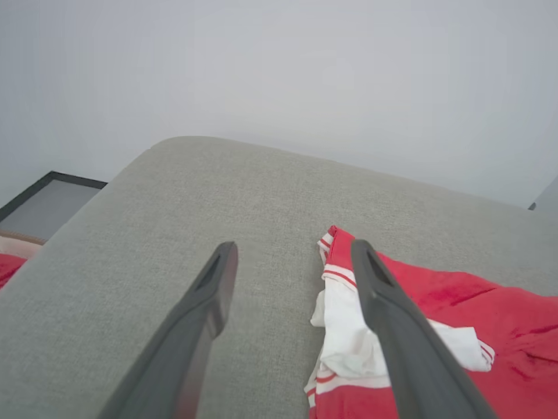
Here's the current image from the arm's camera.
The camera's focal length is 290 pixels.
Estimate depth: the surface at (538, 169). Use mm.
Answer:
649
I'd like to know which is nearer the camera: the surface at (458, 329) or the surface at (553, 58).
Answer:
surface at (458, 329)
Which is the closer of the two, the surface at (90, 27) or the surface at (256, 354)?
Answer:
surface at (256, 354)
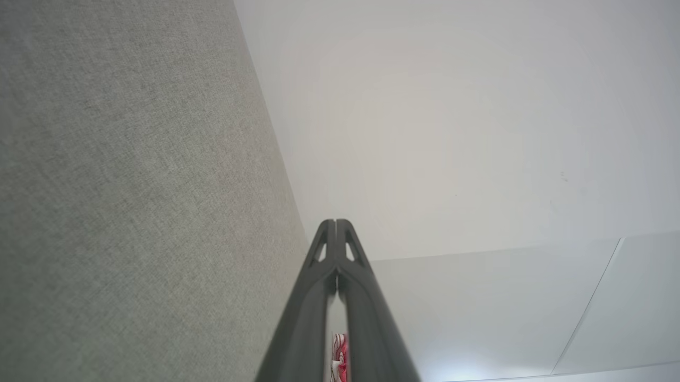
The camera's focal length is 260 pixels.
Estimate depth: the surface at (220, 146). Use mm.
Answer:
242
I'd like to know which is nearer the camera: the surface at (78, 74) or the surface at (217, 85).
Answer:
surface at (78, 74)
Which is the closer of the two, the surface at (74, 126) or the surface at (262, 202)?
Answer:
surface at (74, 126)
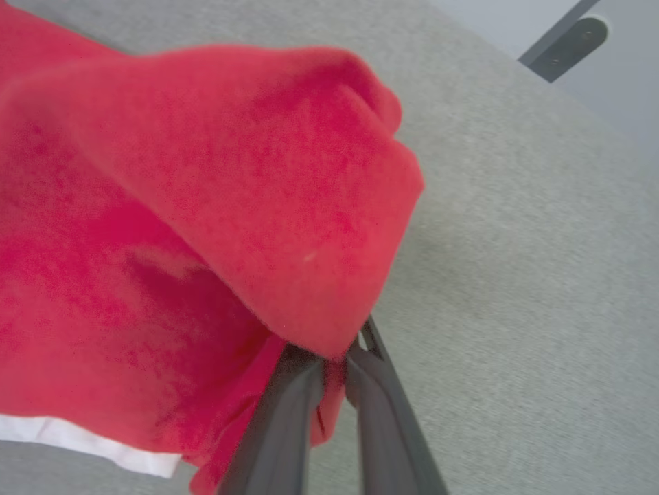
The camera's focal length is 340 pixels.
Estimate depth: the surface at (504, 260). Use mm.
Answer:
211
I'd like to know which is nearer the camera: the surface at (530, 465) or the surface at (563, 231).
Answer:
surface at (530, 465)
